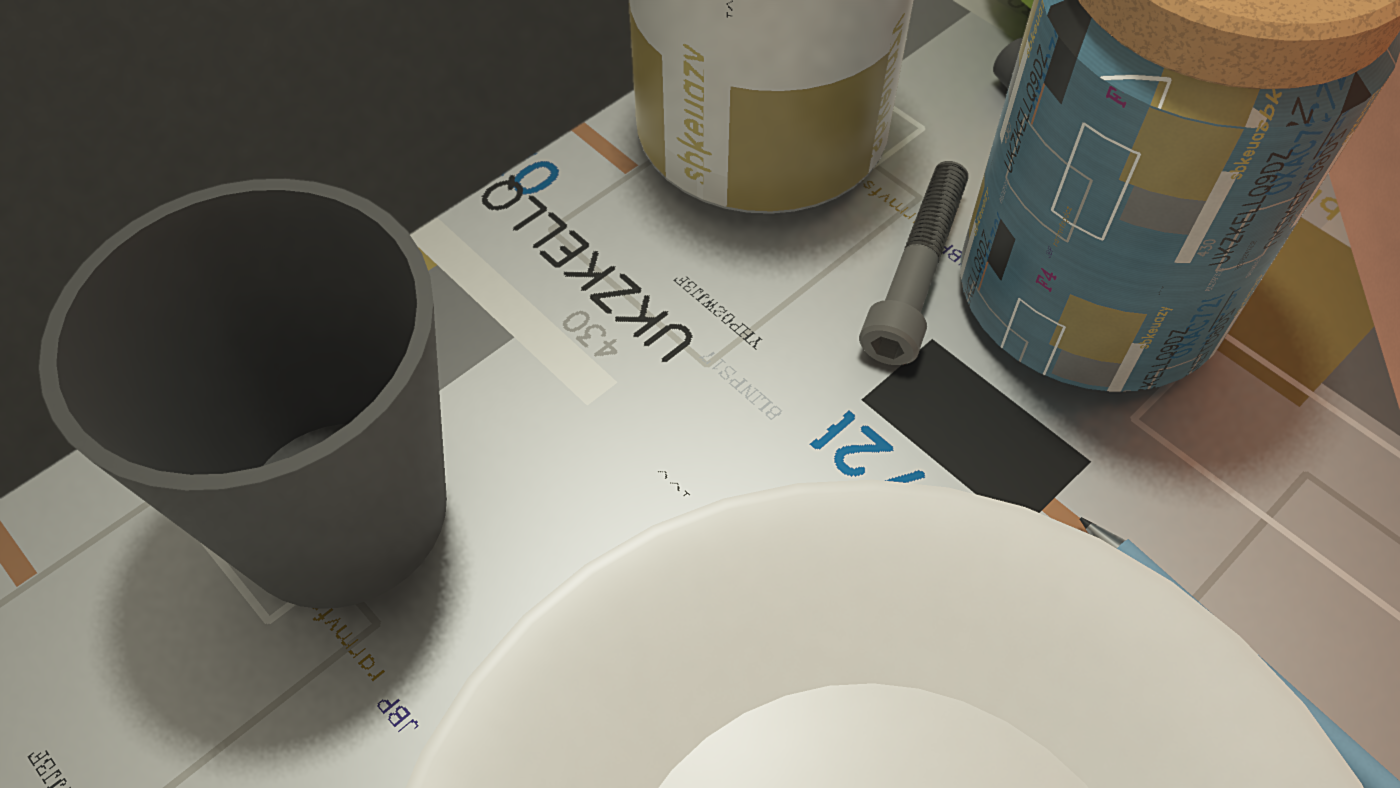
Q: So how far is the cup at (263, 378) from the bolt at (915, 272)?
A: Approximately 16.2 centimetres.
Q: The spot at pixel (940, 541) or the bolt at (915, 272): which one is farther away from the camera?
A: The bolt at (915, 272), by depth.
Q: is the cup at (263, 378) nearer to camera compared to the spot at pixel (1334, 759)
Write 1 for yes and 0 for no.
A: 0
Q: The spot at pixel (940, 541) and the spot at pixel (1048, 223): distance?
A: Somewhere around 7.4 centimetres.
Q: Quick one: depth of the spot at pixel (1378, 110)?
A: That's 32.0 centimetres.
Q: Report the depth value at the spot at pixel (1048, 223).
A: 26.5 centimetres, roughly.
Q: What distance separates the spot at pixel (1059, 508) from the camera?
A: Around 28.7 centimetres.
